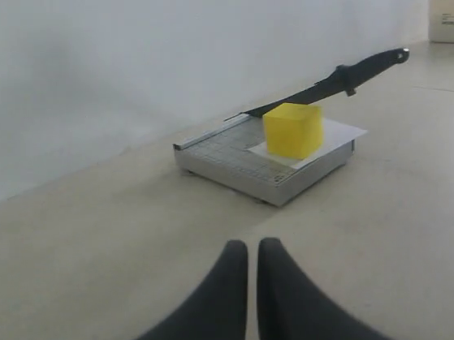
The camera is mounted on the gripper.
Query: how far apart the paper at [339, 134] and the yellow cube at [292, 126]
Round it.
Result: ~0.11 m
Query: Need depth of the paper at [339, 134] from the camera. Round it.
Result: ~0.62 m
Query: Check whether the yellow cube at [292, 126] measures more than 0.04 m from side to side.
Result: yes
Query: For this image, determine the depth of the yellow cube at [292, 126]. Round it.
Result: ~0.54 m
